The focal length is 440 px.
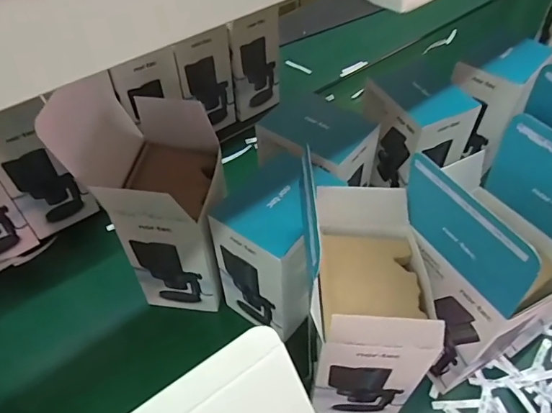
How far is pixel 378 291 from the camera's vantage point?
19.04 inches

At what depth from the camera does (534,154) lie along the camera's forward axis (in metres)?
0.441

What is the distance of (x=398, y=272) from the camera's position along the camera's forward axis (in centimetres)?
49.2

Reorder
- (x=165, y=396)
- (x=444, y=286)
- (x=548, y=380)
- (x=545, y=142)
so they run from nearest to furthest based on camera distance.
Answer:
(x=165, y=396) < (x=545, y=142) < (x=444, y=286) < (x=548, y=380)

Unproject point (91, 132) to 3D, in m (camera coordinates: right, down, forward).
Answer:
(-0.221, -0.090, 0.524)

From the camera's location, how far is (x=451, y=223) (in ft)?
1.381

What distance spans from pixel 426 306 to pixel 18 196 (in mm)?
640

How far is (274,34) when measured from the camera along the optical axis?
0.897 meters

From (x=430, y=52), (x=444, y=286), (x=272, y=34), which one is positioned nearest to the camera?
(x=444, y=286)

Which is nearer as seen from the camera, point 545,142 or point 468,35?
point 545,142

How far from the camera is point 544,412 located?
1.936 feet

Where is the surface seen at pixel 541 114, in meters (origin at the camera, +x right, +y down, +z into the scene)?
(0.323, -0.112, 0.531)

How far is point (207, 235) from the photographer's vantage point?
0.569 meters

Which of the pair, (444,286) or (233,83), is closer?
(444,286)

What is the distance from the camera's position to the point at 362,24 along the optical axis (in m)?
1.077

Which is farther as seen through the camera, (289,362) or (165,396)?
(289,362)

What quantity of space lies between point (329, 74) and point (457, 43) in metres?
0.366

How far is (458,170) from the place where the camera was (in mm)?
551

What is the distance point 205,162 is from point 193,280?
0.173 meters

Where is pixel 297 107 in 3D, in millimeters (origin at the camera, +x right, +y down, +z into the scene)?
(39, -174, 769)

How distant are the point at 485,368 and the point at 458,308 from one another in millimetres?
212

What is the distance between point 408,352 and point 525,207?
222 mm

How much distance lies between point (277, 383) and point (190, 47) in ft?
2.160
